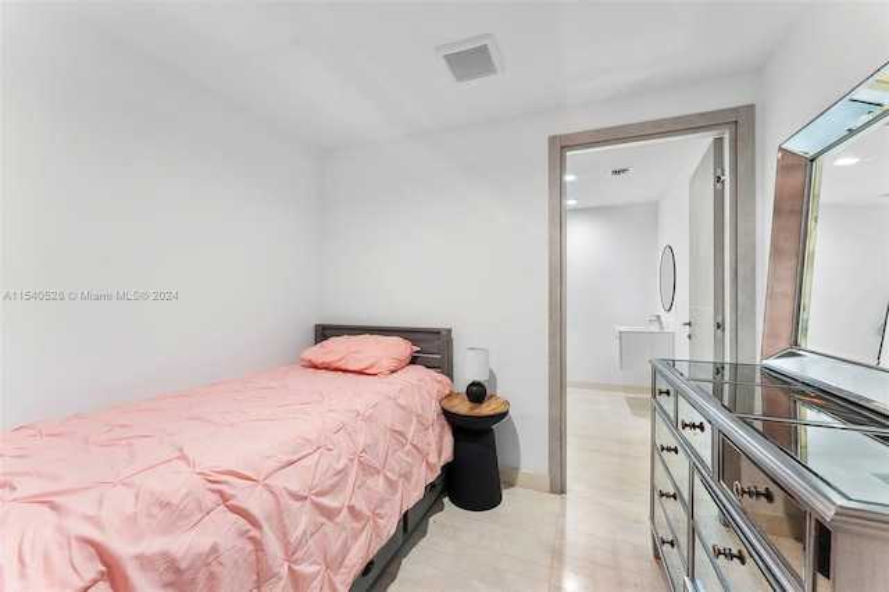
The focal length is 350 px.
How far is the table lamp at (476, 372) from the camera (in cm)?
223.0
